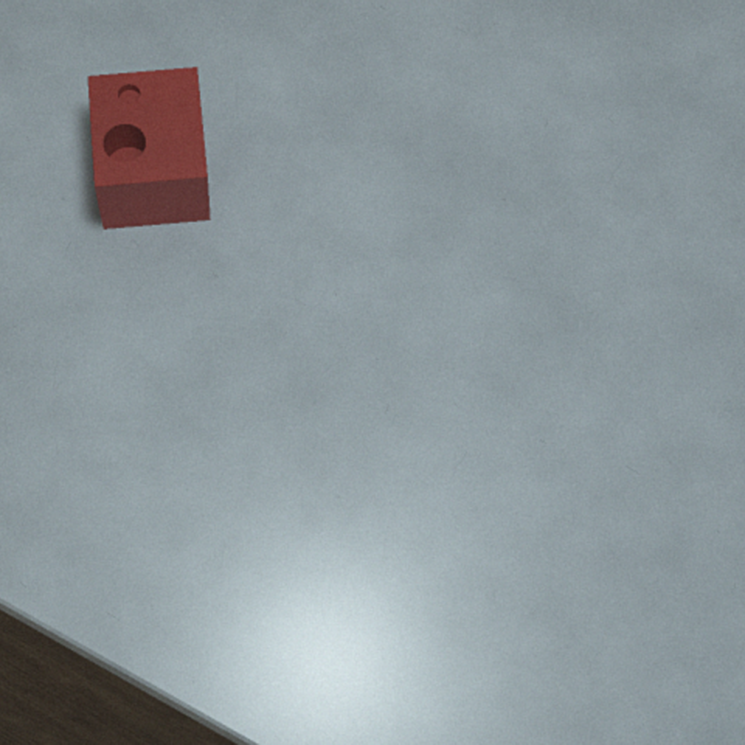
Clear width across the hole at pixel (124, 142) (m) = 0.024
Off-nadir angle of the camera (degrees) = 22
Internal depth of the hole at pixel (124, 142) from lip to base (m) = 0.026
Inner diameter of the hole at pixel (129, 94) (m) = 0.013
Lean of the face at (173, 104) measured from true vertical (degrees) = 90
